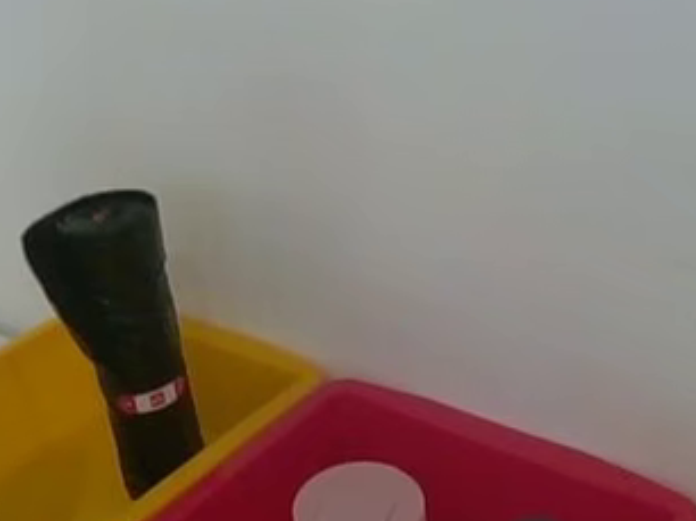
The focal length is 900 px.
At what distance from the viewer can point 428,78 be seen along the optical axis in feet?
1.13

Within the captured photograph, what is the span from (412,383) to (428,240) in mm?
74

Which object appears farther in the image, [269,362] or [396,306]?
[269,362]

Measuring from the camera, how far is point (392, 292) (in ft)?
1.30

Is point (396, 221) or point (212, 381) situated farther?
point (212, 381)

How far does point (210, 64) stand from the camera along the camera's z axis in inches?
16.06

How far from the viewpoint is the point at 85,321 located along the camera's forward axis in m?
0.38

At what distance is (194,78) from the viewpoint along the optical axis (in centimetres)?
41.8

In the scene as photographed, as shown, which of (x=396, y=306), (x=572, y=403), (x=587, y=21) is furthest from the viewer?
(x=396, y=306)

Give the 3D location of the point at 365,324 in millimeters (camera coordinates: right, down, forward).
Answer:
(8, 30, 414)

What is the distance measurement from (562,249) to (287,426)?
0.14 metres

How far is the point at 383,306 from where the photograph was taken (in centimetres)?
40.3

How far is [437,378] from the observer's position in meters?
0.40

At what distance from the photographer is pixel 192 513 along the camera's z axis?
348 mm

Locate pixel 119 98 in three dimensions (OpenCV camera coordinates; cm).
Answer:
(-11.5, -8.1, 45.4)

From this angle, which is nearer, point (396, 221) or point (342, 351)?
point (396, 221)

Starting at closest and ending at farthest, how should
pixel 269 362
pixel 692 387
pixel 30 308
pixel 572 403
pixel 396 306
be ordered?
pixel 692 387 → pixel 572 403 → pixel 396 306 → pixel 269 362 → pixel 30 308

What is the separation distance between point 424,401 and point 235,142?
147 mm

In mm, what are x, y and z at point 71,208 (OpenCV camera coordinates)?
(-123, -23, 396)

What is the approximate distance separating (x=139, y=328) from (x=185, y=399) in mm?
55

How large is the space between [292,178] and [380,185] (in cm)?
4.9

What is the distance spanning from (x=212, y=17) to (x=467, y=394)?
198 millimetres

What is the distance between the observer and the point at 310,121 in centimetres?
38.7
